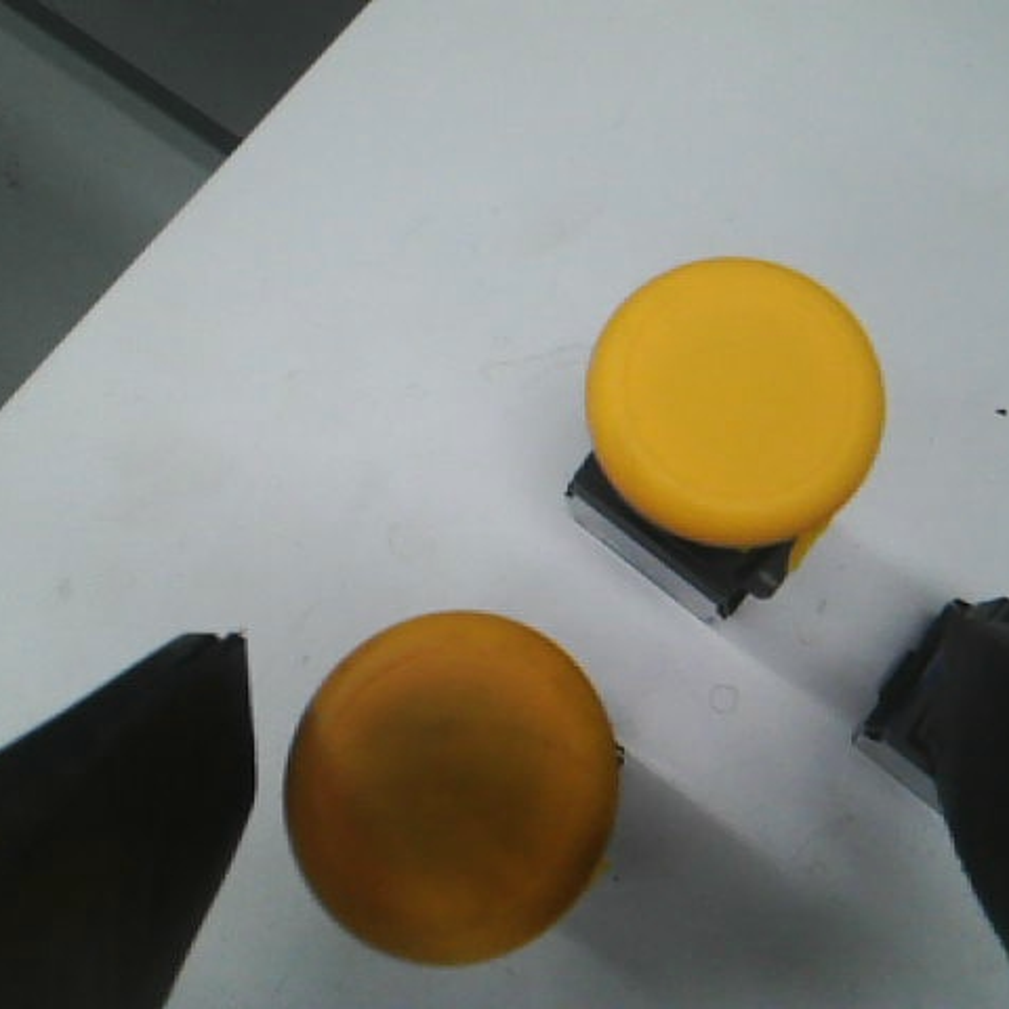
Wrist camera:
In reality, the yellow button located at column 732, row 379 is 1.5 inches wide.
